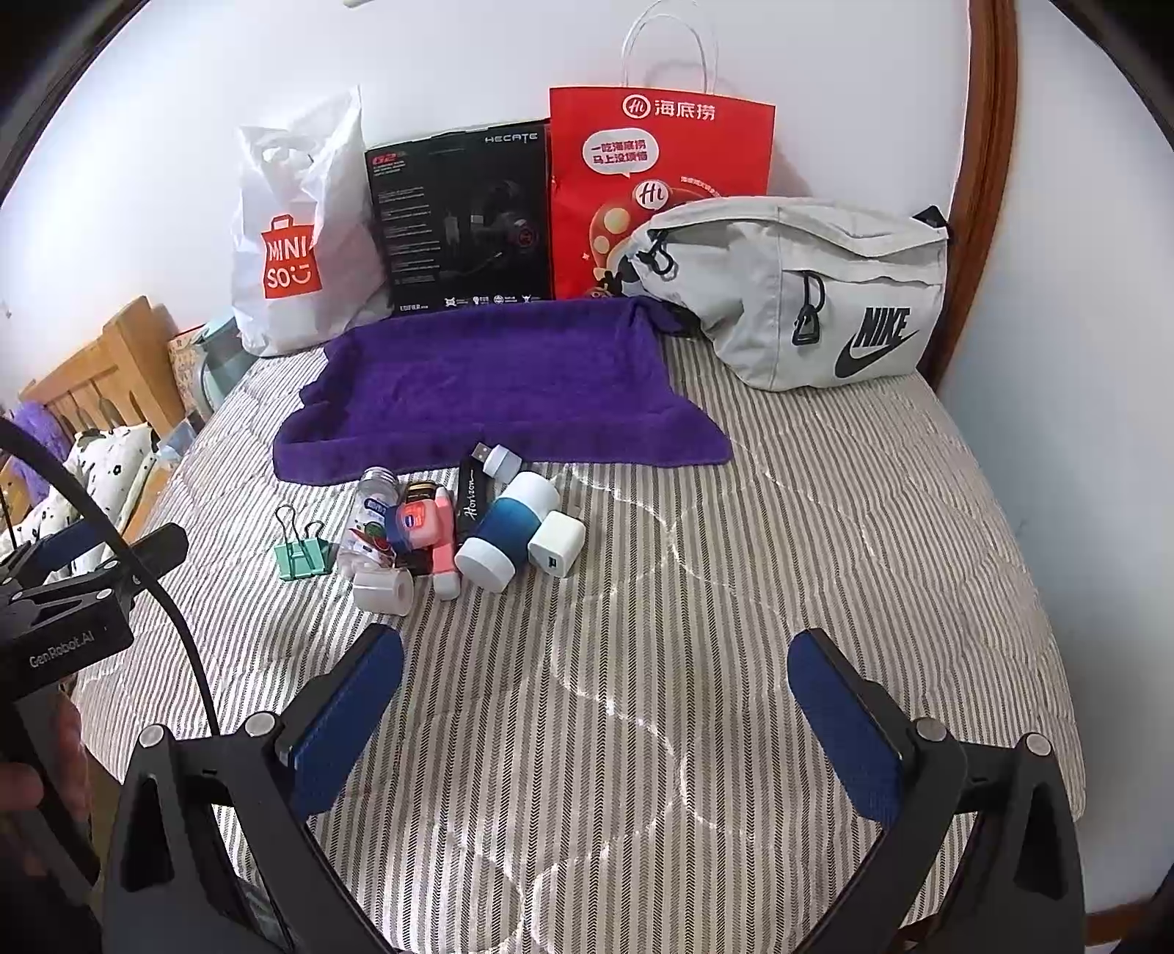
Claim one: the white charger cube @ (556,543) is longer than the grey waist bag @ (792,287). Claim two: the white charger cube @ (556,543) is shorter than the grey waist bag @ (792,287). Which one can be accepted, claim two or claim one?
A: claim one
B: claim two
B
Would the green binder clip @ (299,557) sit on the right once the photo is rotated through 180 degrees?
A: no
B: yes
B
